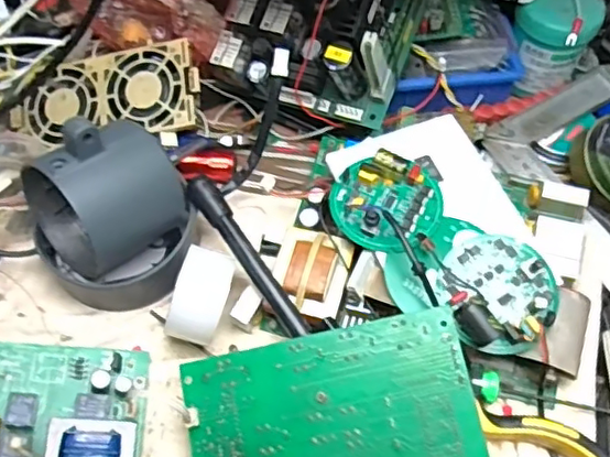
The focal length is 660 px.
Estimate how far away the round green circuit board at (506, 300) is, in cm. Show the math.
Edge pixels: (437, 290), (560, 290)
Real size ≈ 7.5 cm
Size in pixels = 560 − 437 = 123 px
Distance from the camera = focal length × real size / size in pixels = 660 × 7.5 / 123 = 40.2 cm
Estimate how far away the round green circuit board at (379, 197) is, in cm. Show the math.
Edge pixels: (327, 201), (443, 201)
Real size ≈ 7.4 cm
Size in pixels = 443 − 327 = 116 px
Distance from the camera = focal length × real size / size in pixels = 660 × 7.4 / 116 = 42.1 cm
